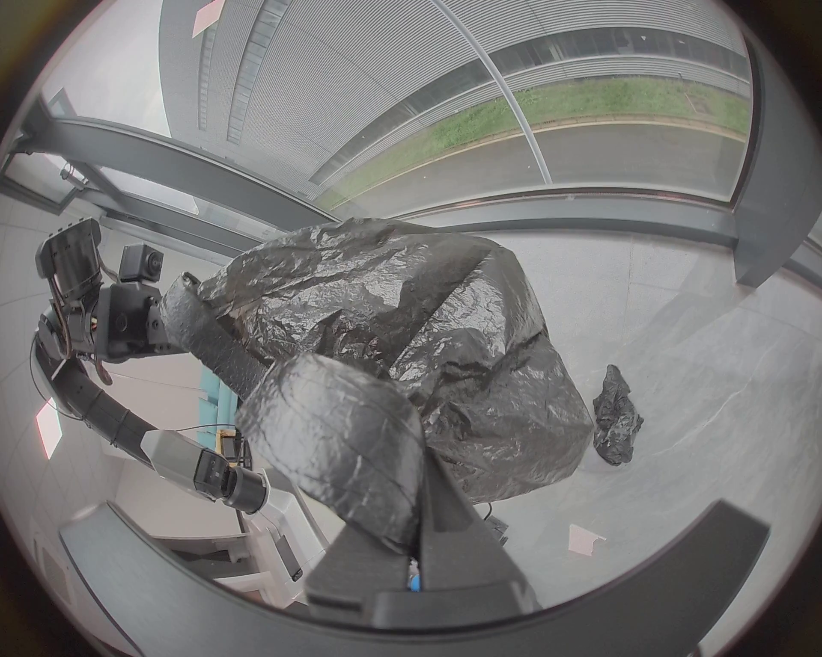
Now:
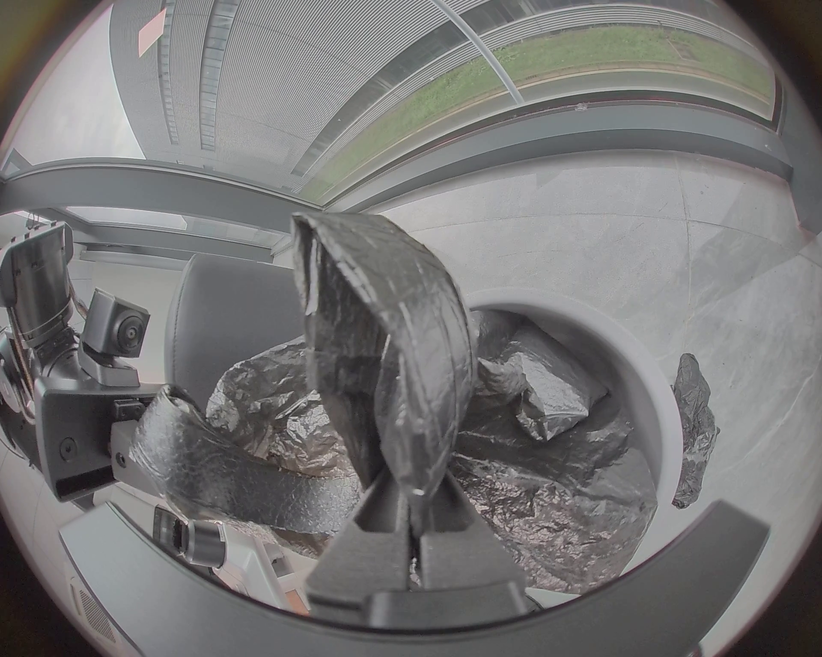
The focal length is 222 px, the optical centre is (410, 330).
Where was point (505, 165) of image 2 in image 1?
[511, 230]
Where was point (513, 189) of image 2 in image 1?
[514, 249]
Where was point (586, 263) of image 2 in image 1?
[554, 306]
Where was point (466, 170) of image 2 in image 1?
[482, 228]
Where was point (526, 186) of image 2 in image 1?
[523, 248]
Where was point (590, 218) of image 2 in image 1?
[561, 276]
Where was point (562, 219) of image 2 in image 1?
[543, 275]
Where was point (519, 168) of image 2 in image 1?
[520, 234]
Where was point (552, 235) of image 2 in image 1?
[535, 285]
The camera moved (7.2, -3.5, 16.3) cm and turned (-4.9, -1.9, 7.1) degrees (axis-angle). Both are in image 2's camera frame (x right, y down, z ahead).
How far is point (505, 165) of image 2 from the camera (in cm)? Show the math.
Match in image 1: (511, 230)
Lens distortion: too large to triangulate
Depth by eye ≈ 34.5 cm
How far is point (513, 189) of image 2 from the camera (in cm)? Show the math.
Match in image 1: (514, 249)
Lens distortion: too large to triangulate
Depth by eye ≈ 34.0 cm
